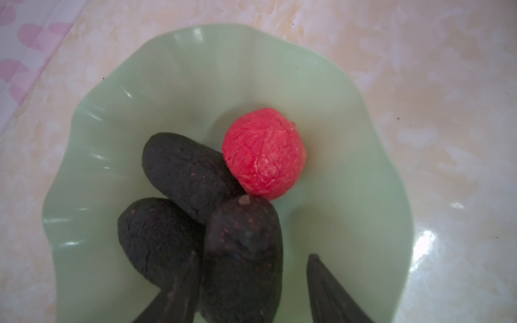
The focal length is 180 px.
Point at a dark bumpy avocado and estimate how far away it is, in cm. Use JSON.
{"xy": [185, 168], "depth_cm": 12.3}
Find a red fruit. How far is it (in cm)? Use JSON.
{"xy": [264, 153], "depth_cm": 10.0}
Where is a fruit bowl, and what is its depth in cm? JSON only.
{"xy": [203, 74], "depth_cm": 13.0}
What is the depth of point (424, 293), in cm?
12.9
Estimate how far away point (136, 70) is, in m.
0.13
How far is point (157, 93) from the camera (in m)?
0.14
